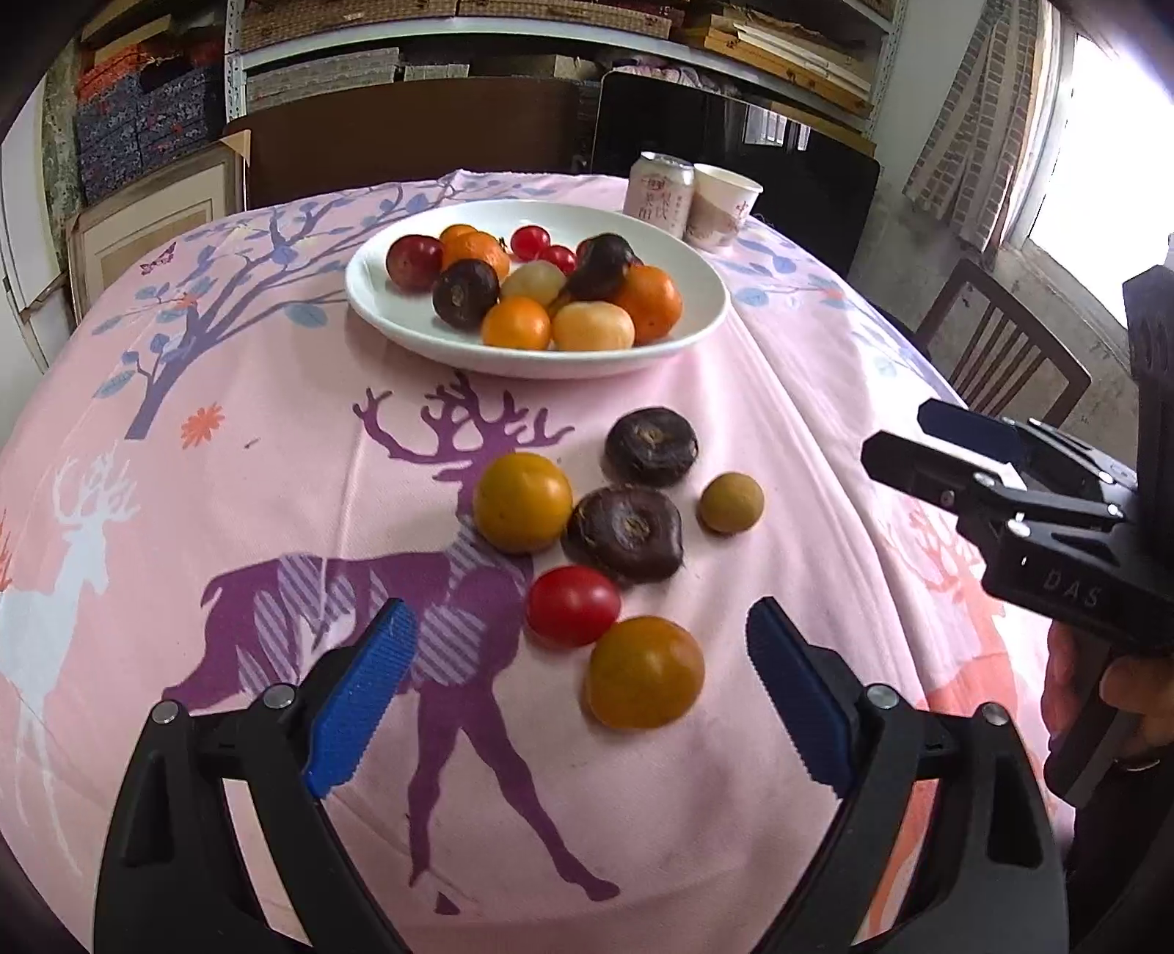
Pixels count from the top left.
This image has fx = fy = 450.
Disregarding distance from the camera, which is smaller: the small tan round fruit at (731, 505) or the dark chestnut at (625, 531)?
the small tan round fruit
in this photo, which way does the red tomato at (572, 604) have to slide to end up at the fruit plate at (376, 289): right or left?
left
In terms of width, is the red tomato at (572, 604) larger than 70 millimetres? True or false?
false
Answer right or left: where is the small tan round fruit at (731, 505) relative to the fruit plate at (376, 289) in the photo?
right
